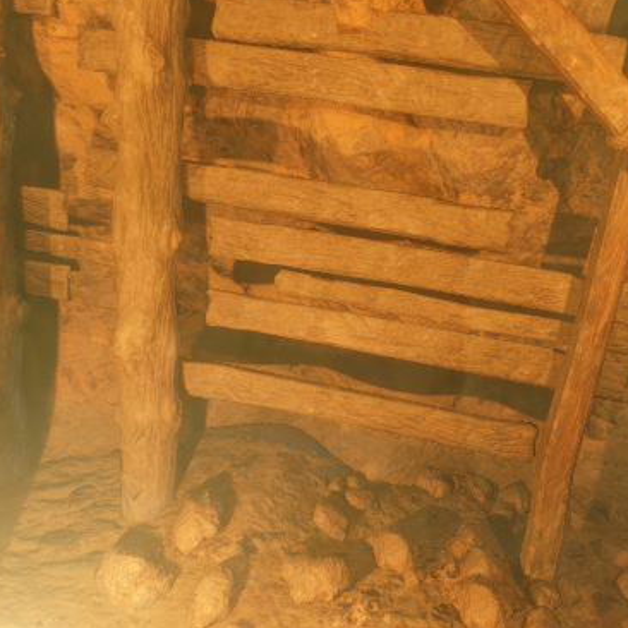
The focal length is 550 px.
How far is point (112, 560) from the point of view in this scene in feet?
11.7

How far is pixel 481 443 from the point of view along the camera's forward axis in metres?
3.51

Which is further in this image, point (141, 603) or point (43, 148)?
point (43, 148)

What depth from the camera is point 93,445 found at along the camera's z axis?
4.69 metres

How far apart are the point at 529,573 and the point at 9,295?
12.2 ft

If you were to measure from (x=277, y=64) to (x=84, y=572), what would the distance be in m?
3.21

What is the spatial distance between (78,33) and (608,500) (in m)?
4.75

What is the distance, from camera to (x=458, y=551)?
3.76 m

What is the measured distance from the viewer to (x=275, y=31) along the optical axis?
117 inches

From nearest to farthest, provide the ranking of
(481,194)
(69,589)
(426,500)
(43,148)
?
(481,194), (69,589), (43,148), (426,500)

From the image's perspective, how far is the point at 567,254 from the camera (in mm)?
3440

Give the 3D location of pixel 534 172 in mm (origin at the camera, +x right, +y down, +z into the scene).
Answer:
(1391, -892, 3203)

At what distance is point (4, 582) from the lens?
3.63m

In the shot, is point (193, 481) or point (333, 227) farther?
point (193, 481)

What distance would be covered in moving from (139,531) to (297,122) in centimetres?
285

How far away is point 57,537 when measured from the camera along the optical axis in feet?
13.1

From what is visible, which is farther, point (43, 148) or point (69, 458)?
point (69, 458)

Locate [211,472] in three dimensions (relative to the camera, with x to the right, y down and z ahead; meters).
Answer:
(-0.70, 1.12, 4.34)

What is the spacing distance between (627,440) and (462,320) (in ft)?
5.41

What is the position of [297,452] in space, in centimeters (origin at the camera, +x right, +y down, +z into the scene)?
(-9, 107, 461)

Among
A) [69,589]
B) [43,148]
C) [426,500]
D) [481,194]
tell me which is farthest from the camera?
[426,500]

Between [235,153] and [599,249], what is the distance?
2.43 m

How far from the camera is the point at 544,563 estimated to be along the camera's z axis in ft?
11.0
